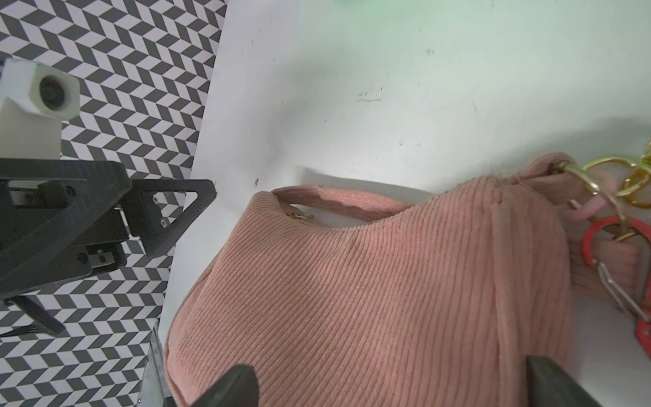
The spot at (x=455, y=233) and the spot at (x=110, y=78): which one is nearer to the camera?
the spot at (x=455, y=233)
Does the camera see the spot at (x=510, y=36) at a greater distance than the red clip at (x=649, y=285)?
yes
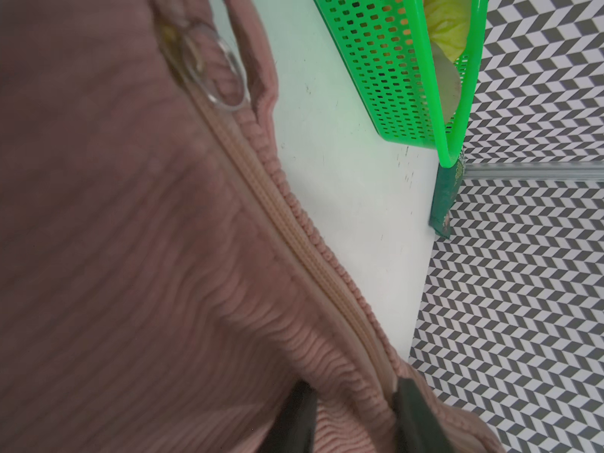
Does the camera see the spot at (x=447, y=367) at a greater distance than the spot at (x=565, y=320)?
yes
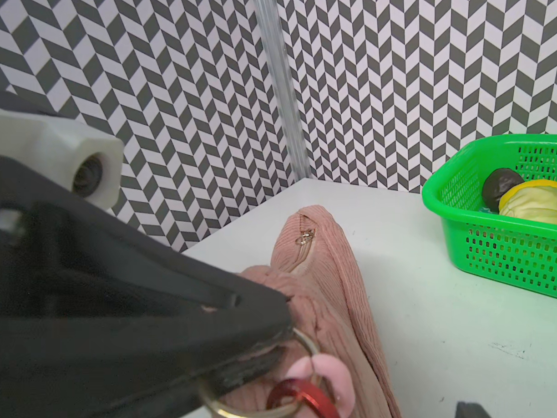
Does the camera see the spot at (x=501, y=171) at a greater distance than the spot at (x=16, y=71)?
no
